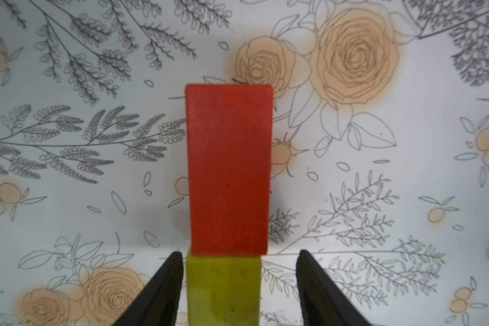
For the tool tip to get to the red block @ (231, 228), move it 0.2 cm to the left, 3.0 cm up and 0.9 cm back.
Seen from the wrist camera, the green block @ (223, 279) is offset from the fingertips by 0.5 cm to the left.
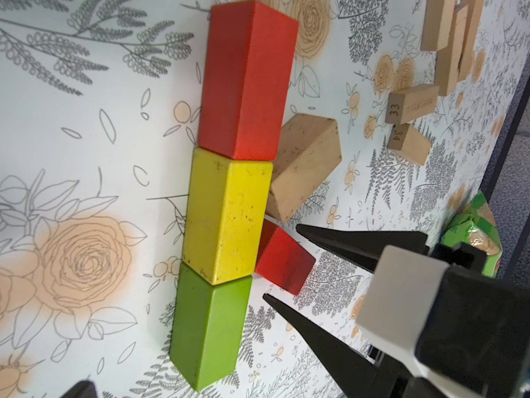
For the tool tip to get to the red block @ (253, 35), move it 0.3 cm to the right, 9.1 cm up and 8.2 cm forward.
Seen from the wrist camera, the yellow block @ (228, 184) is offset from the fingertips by 0.8 cm to the left.
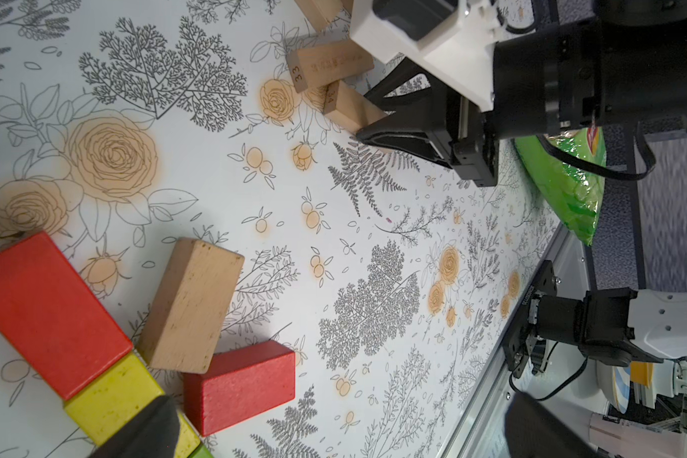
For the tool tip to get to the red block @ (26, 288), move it 11.8 cm to the left, 0.8 cm up and 4.1 cm forward.
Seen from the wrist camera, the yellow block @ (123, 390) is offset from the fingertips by 9.4 cm to the left.
